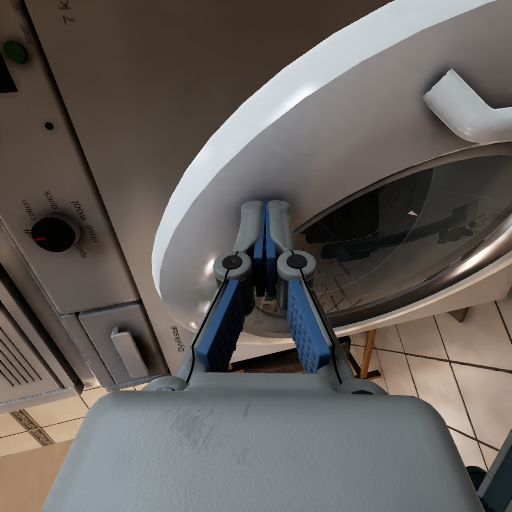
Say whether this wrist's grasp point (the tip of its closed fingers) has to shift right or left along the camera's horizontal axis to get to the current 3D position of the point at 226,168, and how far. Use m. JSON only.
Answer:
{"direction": "left", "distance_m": 0.019}

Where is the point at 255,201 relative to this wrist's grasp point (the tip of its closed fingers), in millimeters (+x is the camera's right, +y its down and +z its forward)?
(-5, -17, 0)

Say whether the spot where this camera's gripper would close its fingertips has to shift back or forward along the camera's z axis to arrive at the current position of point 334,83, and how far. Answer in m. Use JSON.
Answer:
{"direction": "back", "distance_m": 0.028}

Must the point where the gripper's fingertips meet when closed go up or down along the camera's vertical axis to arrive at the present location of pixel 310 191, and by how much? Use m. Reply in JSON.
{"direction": "up", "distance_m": 0.023}

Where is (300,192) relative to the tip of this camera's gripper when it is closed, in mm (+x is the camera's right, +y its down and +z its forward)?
(18, -22, 3)

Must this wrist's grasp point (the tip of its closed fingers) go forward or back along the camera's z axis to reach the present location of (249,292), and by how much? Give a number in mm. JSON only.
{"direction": "back", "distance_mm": 29}

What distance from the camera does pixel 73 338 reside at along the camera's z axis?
40.6 centimetres

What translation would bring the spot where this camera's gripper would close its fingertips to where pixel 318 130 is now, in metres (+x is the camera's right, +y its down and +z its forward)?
(0.022, -0.044, -0.018)

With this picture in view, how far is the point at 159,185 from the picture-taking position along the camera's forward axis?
31.2cm

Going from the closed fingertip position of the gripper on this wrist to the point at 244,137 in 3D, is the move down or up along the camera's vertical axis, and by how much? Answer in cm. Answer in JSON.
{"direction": "up", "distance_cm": 4.4}

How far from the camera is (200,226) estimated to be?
0.506ft

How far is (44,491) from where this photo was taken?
2.26 meters

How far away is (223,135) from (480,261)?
33.9 cm

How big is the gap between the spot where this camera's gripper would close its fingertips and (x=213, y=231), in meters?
0.04

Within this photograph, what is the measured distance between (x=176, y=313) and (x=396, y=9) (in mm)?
240

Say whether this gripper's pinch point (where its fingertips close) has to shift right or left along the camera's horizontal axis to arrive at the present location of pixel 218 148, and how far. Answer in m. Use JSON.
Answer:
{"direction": "left", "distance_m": 0.023}

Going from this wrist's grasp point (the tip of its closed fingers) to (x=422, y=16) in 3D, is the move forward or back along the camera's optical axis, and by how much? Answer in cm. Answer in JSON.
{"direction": "back", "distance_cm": 3.6}

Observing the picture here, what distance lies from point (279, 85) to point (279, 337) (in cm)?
30.4

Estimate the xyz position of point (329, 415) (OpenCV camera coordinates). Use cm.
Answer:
(1.4, 2.9, 5.0)

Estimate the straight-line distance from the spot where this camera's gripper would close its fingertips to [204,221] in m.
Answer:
0.04
